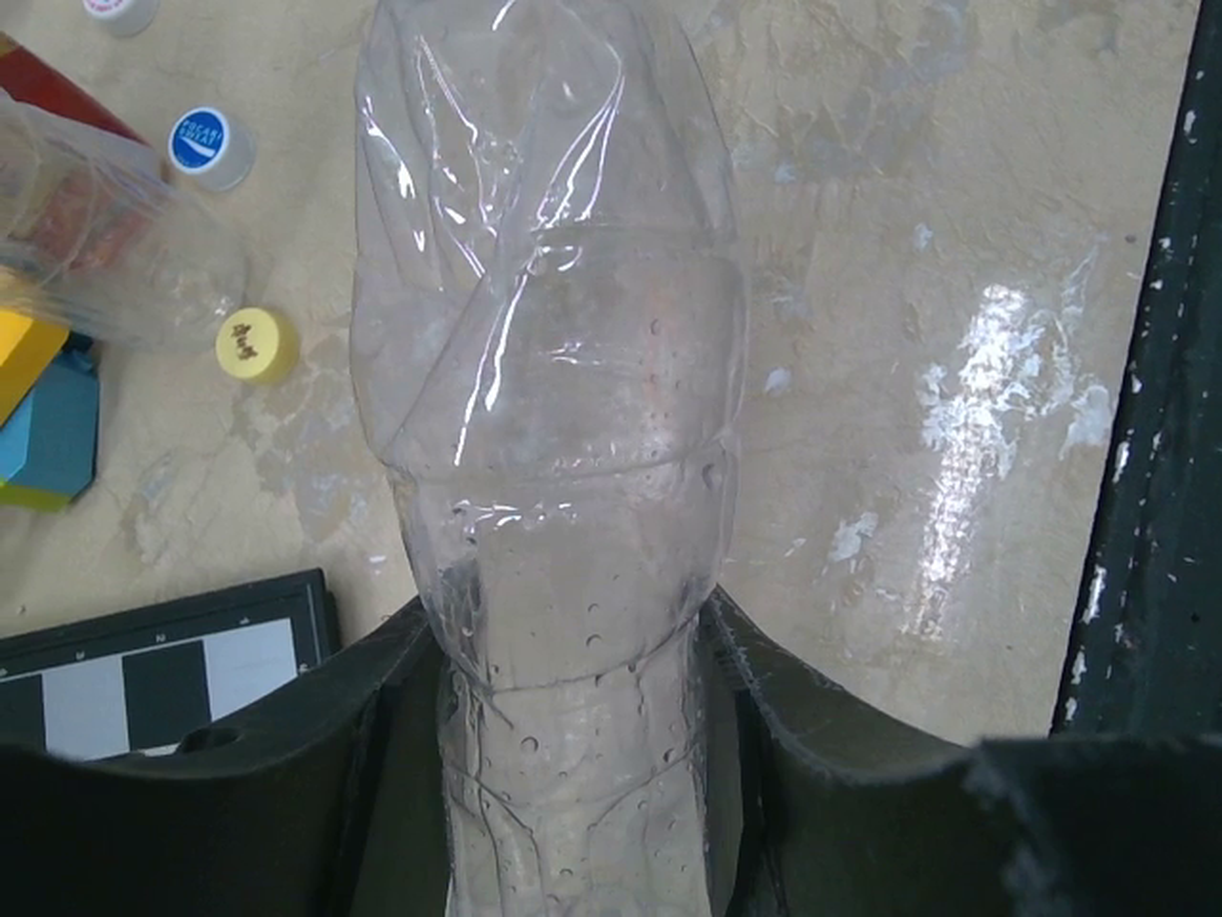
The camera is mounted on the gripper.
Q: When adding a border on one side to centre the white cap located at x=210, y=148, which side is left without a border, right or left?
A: right
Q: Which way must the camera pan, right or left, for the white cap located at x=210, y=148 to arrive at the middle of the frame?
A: left
